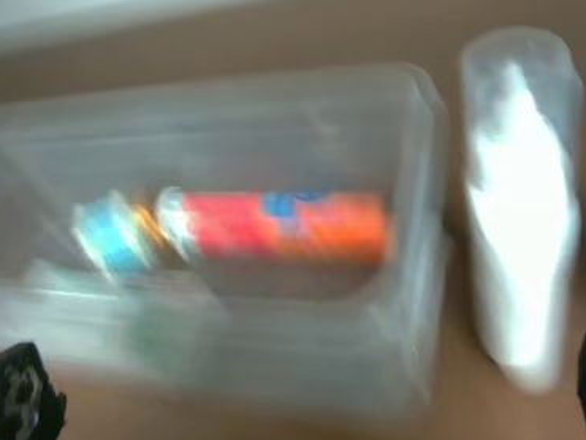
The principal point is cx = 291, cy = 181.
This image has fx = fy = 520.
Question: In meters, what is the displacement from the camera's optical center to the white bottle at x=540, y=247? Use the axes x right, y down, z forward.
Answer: (0.079, 0.021, 0.162)

